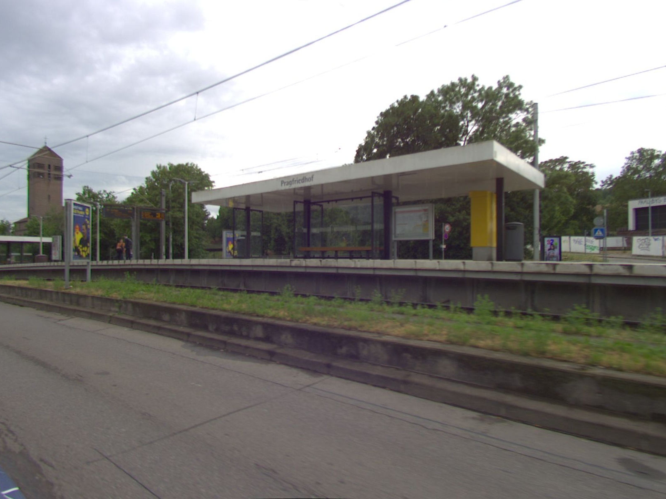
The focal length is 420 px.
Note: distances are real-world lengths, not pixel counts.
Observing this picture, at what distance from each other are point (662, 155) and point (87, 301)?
96.8 metres

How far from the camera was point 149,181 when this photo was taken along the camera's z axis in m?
56.5

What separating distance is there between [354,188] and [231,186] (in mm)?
4800

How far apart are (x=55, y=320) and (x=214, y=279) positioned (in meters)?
7.05

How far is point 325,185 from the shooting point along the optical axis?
13.0 meters

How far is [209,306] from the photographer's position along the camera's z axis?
7608 mm

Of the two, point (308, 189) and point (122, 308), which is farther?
point (308, 189)

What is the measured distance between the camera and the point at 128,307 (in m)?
8.87

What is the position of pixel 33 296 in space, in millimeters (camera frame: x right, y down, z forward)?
(-9775, 1484, 12923)

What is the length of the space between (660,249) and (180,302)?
46301mm

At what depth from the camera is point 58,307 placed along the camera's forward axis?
10749 millimetres

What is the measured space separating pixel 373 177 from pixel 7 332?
30.6 ft

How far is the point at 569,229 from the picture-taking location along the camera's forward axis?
78864 mm

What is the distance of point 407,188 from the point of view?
13810mm

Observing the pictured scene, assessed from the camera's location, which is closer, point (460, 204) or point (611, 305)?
point (611, 305)

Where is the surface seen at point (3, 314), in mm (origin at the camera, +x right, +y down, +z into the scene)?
(-8936, 1715, 10687)

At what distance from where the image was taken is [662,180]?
79.1 metres

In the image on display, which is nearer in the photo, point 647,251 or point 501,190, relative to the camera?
point 501,190

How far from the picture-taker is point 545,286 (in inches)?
366

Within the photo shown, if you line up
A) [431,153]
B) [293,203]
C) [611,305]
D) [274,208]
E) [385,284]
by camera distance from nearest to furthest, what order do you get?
[611,305]
[431,153]
[385,284]
[293,203]
[274,208]

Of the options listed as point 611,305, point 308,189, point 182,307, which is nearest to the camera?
point 182,307

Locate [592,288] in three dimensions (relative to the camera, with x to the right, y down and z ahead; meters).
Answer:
(5.24, 0.77, 8.80)

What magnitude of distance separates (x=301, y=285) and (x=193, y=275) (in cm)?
588
